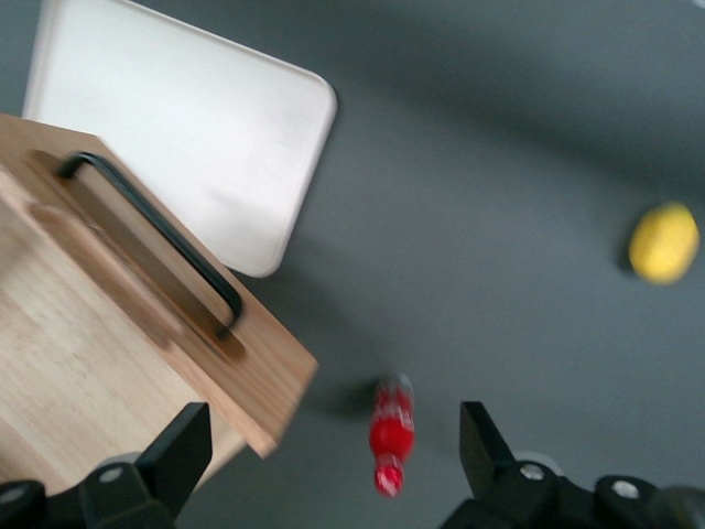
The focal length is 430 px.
> Straight-line distance, the long thin black bar handle located at (67, 170) to the bottle located at (392, 418), in metres? Number only.
0.382
> Exceeds 0.03 m in width: the bottle located at (392, 418)? Write 1 for yes and 0 for no.
1
> Out of the bottle located at (392, 418) and the long thin black bar handle located at (67, 170), which is closer in?
long thin black bar handle
